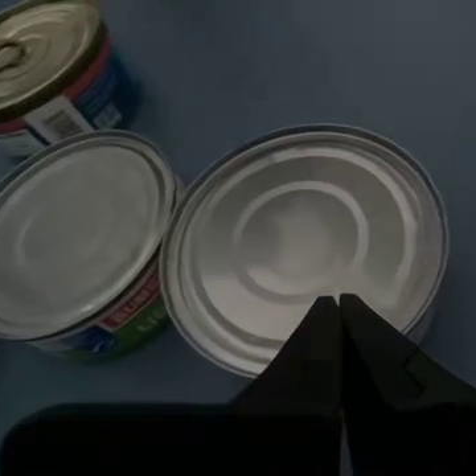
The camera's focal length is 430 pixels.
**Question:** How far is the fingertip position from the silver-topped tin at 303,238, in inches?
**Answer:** approx. 1.3 inches

